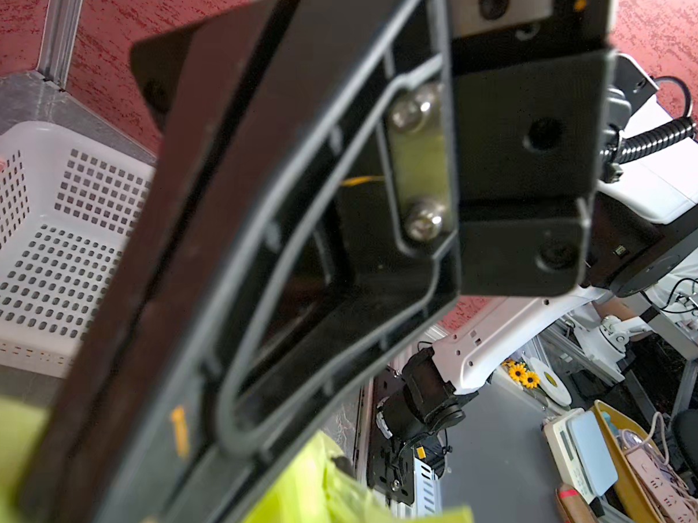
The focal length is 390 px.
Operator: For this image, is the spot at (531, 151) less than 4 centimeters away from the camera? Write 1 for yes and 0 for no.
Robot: 0
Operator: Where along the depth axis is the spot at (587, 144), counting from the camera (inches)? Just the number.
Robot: 3.3
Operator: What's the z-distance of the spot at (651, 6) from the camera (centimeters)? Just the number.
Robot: 57.3
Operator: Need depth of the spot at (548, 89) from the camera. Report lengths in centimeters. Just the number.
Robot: 8.0
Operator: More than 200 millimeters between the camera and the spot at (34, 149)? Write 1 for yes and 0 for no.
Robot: 1
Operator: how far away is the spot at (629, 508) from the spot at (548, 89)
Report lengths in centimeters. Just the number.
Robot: 117.4
